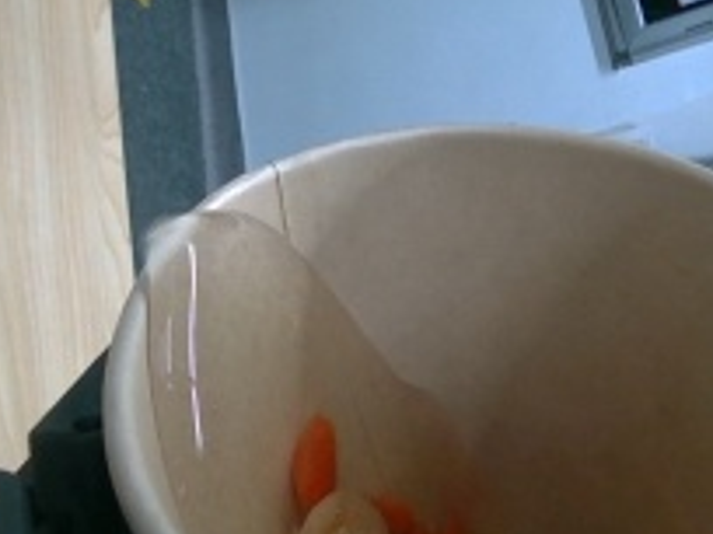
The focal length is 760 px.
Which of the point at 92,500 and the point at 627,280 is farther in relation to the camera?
the point at 627,280

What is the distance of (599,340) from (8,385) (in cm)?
37.4

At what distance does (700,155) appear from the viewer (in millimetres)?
1622

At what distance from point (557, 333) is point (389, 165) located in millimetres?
39

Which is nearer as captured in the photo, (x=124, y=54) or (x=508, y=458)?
(x=508, y=458)

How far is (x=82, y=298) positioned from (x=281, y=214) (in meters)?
0.409

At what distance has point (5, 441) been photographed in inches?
15.69

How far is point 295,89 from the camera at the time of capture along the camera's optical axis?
173.5 centimetres

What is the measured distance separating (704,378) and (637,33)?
145.8cm

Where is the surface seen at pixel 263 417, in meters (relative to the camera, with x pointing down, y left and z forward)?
(0.019, 0.012, 0.096)

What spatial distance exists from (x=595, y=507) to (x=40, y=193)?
0.418 metres

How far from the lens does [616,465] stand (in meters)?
0.114

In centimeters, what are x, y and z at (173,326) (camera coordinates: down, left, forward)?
(0.6, 1.9, 8.1)

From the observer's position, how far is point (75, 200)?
49.0 cm

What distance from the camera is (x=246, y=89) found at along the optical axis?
1.796m

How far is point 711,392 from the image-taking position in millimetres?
91

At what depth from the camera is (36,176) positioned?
0.466m

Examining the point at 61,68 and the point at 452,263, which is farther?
the point at 61,68

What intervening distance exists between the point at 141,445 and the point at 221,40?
1.878 meters

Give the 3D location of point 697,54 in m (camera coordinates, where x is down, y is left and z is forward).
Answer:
(-0.386, -0.619, 1.351)

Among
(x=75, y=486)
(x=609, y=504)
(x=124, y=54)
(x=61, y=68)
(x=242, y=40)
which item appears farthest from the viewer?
(x=242, y=40)

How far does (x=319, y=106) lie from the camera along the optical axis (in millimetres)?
1702

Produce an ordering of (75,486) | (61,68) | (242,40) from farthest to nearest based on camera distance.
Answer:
(242,40) → (61,68) → (75,486)
